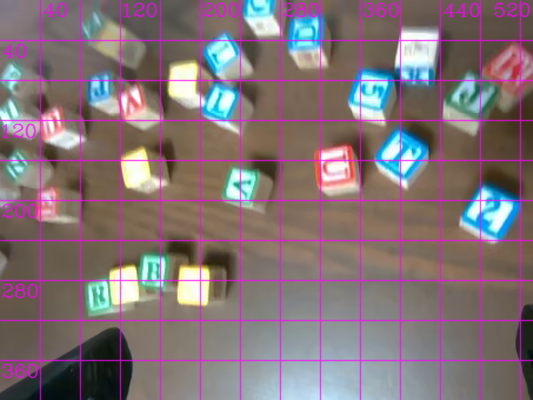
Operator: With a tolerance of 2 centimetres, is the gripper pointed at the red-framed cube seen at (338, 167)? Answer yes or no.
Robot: No.
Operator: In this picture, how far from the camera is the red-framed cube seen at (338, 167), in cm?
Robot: 29.9 centimetres.
